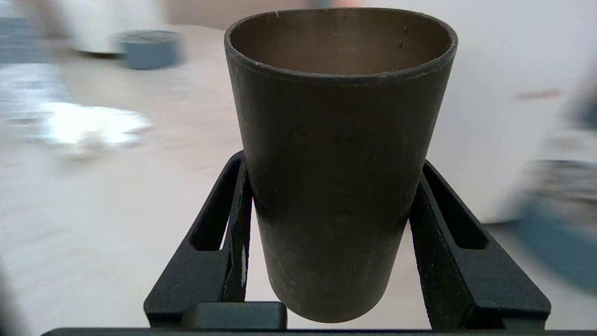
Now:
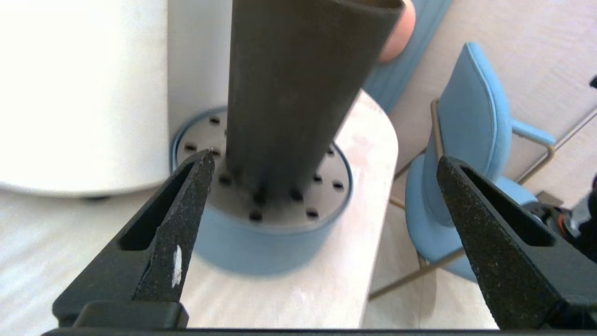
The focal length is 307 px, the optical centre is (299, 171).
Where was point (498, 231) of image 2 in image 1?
on the gripper
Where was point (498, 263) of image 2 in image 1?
on the gripper
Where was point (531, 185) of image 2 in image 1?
out of view
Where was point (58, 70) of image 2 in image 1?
[474, 130]
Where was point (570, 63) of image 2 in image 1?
out of view
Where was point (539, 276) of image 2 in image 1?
on the gripper
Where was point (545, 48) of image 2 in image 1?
out of view
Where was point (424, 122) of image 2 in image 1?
out of view
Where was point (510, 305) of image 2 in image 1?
on the gripper
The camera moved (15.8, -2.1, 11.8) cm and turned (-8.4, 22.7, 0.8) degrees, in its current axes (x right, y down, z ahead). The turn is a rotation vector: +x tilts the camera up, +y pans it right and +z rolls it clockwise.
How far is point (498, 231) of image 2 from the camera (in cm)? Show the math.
In image 1: it moves with the camera, so can't triangulate
Depth: about 8.4 cm
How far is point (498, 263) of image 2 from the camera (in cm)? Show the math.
In image 1: it moves with the camera, so can't triangulate
Depth: about 8.4 cm
